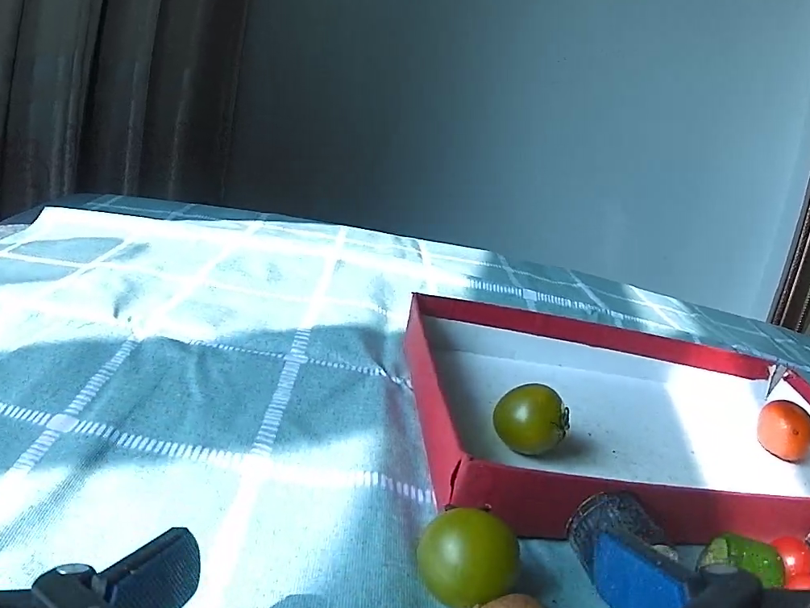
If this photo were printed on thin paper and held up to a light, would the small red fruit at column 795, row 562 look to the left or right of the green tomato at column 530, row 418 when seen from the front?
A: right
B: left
A

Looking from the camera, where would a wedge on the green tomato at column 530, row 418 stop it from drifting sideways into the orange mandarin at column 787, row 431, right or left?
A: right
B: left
A

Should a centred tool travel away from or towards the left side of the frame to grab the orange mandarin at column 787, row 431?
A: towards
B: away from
B

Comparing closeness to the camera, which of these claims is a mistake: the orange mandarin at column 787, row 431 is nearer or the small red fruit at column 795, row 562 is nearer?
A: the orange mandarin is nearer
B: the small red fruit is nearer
A

